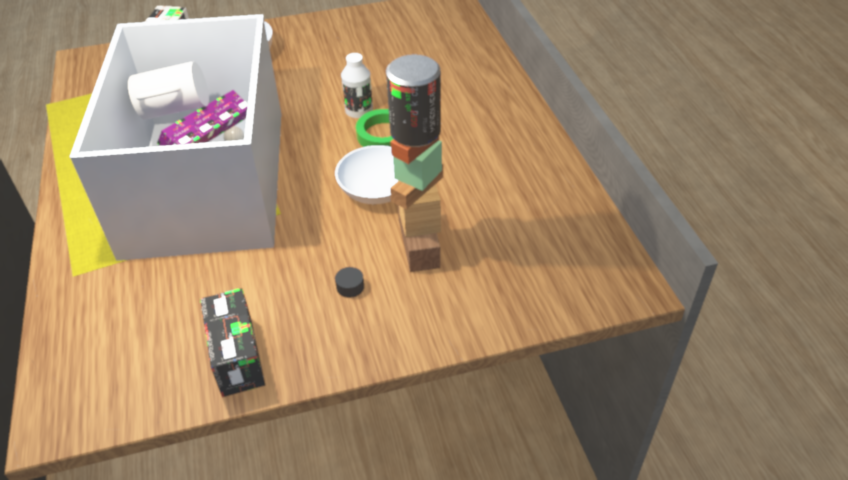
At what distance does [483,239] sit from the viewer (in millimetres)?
1283

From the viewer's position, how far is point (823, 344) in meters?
1.98

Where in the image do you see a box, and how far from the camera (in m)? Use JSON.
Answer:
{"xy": [231, 343], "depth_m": 1.049}

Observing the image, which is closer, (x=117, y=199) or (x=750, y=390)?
(x=117, y=199)

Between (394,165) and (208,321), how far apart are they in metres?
0.35

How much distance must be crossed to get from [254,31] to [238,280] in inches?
18.91

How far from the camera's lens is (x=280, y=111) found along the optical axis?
1531 millimetres

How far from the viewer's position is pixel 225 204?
1200 millimetres

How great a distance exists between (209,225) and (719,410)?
130.2cm

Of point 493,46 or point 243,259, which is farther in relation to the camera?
point 493,46

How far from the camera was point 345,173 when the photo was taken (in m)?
1.37

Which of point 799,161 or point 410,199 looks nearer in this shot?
point 410,199

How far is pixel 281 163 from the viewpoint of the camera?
1.43 m

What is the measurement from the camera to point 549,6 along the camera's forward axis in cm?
323.6

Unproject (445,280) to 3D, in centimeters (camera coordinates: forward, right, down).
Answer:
(121.9, 3.4, 6.5)

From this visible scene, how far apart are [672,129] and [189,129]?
1.82 meters

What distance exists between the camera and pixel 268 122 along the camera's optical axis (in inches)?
52.72

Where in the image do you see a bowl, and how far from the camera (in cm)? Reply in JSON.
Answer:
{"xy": [367, 174], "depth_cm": 139.7}

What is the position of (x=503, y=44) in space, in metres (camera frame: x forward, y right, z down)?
(1.714, 0.179, -0.440)
